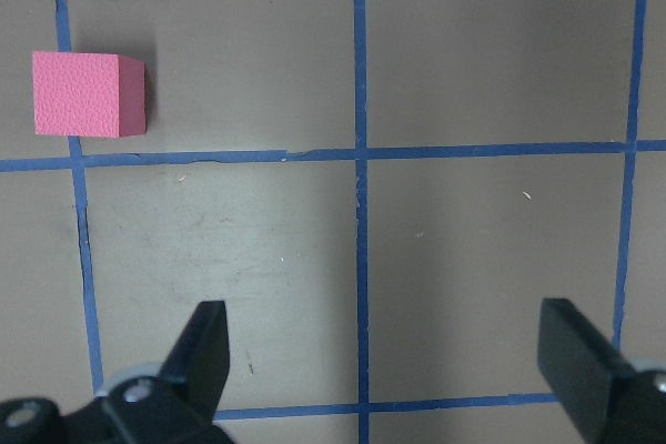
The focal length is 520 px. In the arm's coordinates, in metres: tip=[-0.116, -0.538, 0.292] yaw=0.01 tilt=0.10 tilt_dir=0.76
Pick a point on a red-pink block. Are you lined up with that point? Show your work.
Red-pink block: at (88, 94)
Where the gripper would land: (340, 184)
Error right in the image ≈ -0.182 m
Error up in the image ≈ 0.077 m
Image right, in the arm's axes = (cos(yaw), sin(yaw)) = (cos(0.01), sin(0.01)) = (1.000, 0.010)
Image up, in the arm's axes = (-sin(yaw), cos(yaw)) = (-0.010, 1.000)
Move = error right × image right + error up × image up = -0.182 × (1.000, 0.010) + 0.077 × (-0.010, 1.000) = (-0.183, 0.075) m
Target = tip + move = (-0.116, -0.538) + (-0.183, 0.075) = (-0.299, -0.463) m
Length of the move = √((-0.183)² + 0.075²) = 0.198 m
Lined up (within 0.02 m)? 0.198 ≥ 0.02, so no
